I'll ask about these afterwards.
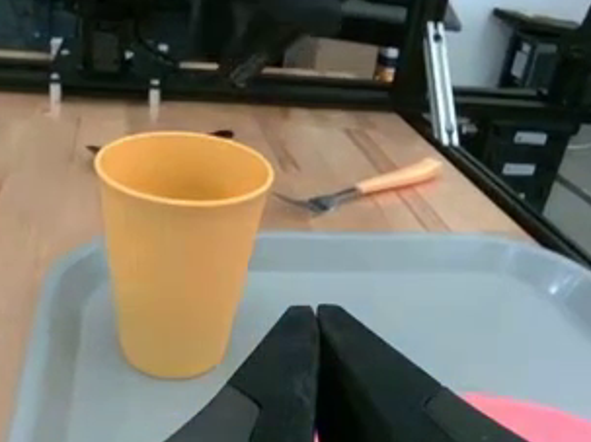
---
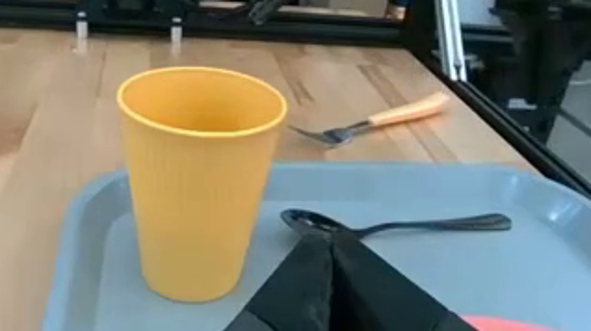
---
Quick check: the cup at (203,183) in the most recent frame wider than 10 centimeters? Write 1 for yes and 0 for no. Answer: 0
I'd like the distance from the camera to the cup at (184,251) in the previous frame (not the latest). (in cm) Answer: 27.6
